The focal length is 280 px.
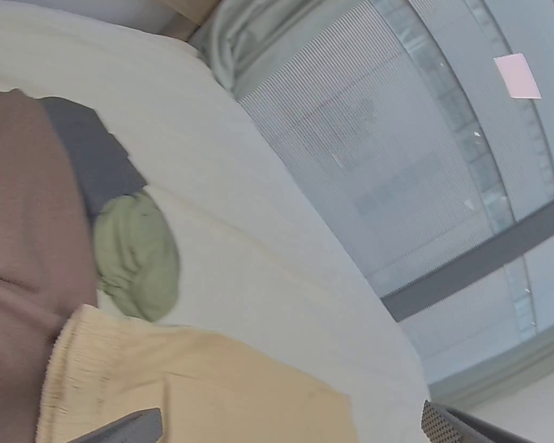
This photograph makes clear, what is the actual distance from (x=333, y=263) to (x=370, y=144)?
1.970 ft

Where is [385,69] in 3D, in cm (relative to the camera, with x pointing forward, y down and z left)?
(106.7, -64.6, -43.7)

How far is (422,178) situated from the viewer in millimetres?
1208

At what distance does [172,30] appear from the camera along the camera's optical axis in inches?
33.92

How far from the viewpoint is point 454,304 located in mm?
1326

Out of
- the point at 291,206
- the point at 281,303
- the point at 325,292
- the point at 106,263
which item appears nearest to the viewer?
the point at 106,263

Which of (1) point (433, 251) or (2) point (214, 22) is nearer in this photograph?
(2) point (214, 22)

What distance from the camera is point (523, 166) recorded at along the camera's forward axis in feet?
3.607

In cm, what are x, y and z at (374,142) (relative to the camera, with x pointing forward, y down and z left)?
(118.3, -35.3, -42.3)

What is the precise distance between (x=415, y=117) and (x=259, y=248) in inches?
39.69

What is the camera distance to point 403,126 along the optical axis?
1.139 metres

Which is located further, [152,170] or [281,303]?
[281,303]

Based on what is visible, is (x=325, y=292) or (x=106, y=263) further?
(x=325, y=292)

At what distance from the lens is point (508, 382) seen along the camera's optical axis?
4.220ft

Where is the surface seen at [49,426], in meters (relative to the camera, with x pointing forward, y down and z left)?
(0.100, 0.106, 0.128)

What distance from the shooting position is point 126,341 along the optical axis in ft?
0.492

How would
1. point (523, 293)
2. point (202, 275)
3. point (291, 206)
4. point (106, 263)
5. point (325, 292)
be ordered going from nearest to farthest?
point (106, 263) → point (202, 275) → point (325, 292) → point (291, 206) → point (523, 293)

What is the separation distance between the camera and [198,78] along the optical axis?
0.816m

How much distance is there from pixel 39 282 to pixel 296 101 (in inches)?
46.00

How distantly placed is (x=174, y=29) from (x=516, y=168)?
5.169ft

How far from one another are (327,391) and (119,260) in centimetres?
38.3

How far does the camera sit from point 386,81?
108.3 cm

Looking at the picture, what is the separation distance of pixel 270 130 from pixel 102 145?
1.022 metres
